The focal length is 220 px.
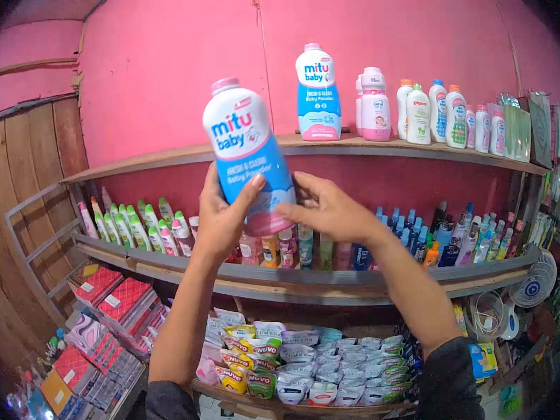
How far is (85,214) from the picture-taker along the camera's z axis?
769 millimetres

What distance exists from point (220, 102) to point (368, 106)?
30.9 cm

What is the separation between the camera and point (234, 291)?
0.549 meters

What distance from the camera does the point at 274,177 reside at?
274 mm

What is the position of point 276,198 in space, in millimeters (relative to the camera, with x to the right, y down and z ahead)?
(-4, -15, 280)

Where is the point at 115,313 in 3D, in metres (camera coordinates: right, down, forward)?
(-0.671, 0.429, 0.608)

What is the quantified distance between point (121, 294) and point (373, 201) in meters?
1.078

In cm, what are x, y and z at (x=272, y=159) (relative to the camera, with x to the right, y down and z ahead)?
(-1.0, -6.3, 26.8)

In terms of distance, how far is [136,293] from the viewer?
0.723 m

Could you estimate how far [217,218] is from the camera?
0.248m

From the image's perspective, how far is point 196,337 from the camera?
0.258 metres

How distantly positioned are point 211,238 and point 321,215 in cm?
13.3

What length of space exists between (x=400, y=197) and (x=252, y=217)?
1.795 feet

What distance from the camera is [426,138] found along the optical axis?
37.5cm

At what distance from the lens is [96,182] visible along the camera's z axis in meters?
0.850

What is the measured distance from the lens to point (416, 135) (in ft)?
1.233
